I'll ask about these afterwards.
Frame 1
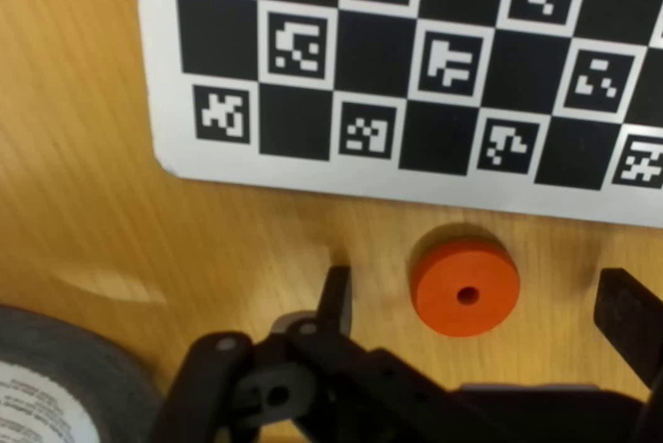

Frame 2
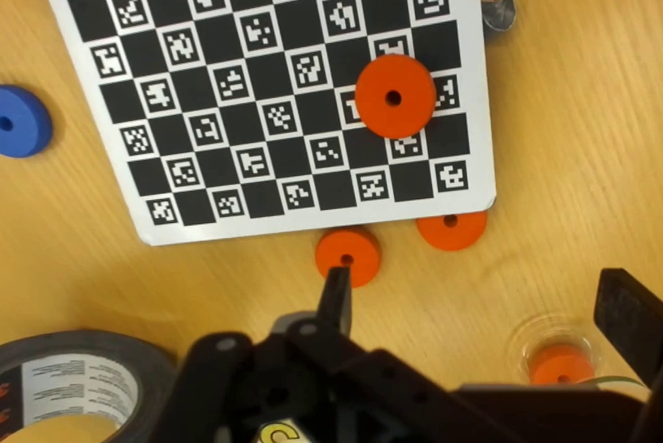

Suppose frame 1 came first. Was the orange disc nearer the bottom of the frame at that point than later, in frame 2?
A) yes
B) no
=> A) yes
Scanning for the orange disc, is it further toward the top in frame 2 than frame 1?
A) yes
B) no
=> A) yes
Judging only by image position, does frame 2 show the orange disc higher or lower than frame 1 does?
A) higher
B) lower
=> A) higher
